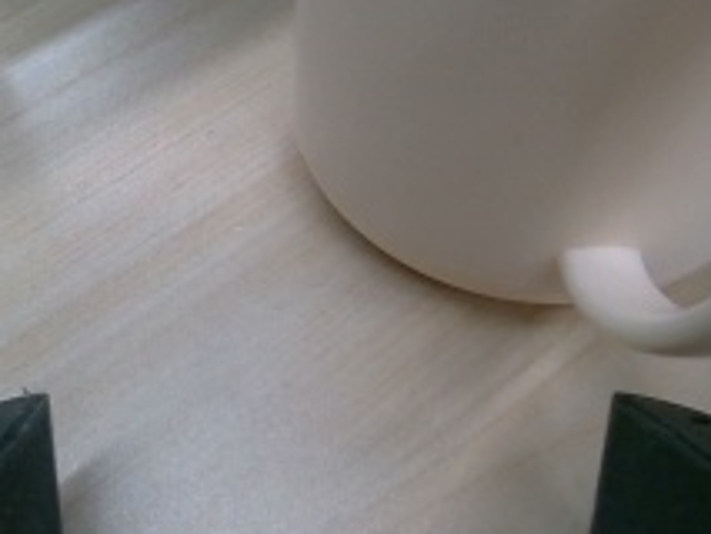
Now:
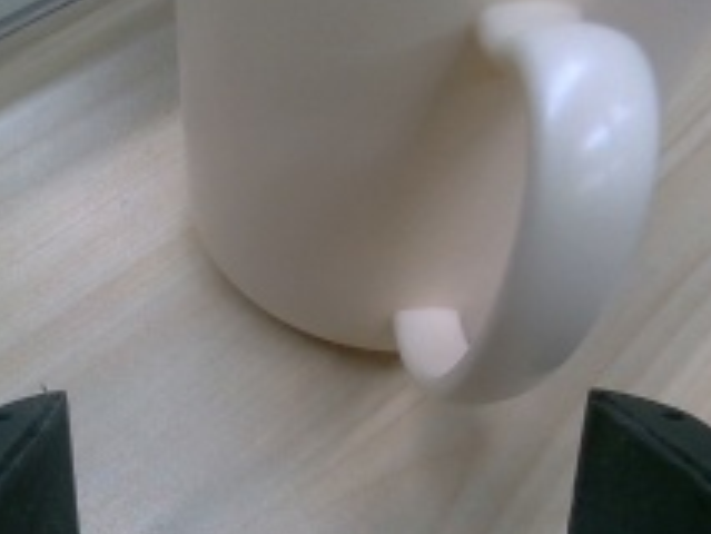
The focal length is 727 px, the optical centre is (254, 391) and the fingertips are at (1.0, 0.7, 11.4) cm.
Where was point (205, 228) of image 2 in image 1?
[314, 155]
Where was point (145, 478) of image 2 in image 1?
[250, 447]
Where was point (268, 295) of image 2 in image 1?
[392, 234]
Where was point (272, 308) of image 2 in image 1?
[394, 250]
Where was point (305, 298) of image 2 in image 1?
[447, 235]
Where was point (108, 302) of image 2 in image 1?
[198, 242]
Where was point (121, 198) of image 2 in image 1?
[207, 128]
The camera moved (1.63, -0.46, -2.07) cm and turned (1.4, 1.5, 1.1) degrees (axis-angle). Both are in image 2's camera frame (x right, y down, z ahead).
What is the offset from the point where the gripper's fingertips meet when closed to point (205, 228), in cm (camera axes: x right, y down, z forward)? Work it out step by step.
Match in image 1: (314, 155)
Lens distortion: small
With the camera's turn undone = (314, 155) rotated by (-1.4, -1.5, -1.1) degrees = (290, 174)
Shift in x = 290 − 205 = 85 px
Pixels from centre = 290 − 254 = 36 px
Depth = (focal length × move right − pixels from centre × move ahead) / shift = (727 × 1.63 − 36 × (-2.07)) / 85 = (1185.01 − (-74.52)) / 85 = 1259.53 / 85 = 14.8 cm
Right of the camera = (x − centre x) × depth / focal length = (205 − 254) × 14.8 / 727 = -1.0 cm
Down from the camera = (y − centre y) × depth / focal length = (228 − 391) × 14.8 / 727 = -3.3 cm
Offset = (right, down, depth) − fingertips = (-1.0, -3.3, 14.8) − (1.0, 0.7, 11.4) = (-2.0, -4.0, 3.4) cm
Is that point where the fingertips would close? no
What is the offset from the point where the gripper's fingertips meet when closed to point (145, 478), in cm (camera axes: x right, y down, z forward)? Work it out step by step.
Match in image 1: (250, 447)
Lens distortion: small
With the camera's turn undone = (250, 447) rotated by (-1.4, -1.5, -1.1) degrees = (232, 465)
Shift in x = 232 − 145 = 87 px
Pixels from centre = 232 − 254 = -22 px
Depth = (focal length × move right − pixels from centre × move ahead) / shift = (727 × 1.63 − (-22) × (-2.07)) / 87 = (1185.01 − 45.54) / 87 = 1139.47 / 87 = 13.1 cm
Right of the camera = (x − centre x) × depth / focal length = (145 − 254) × 13.1 / 727 = -2.0 cm
Down from the camera = (y − centre y) × depth / focal length = (478 − 391) × 13.1 / 727 = 1.6 cm
Offset = (right, down, depth) − fingertips = (-2.0, 1.6, 13.1) − (1.0, 0.7, 11.4) = (-3.0, 0.9, 1.7) cm
Is that point where the fingertips would close? maybe
